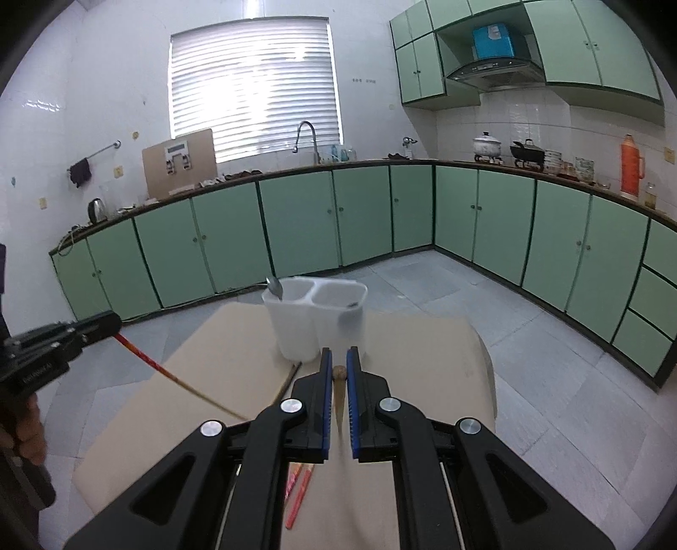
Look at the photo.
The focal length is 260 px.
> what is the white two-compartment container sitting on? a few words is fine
on the beige-covered table
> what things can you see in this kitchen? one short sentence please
there are green cabinets, a window with blinds, a faucet, a stove with pots, a red thermos, a table with a white holder and some sticks, and robot grippers.
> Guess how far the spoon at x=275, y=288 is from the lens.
0.40 meters.
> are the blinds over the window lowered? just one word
yes
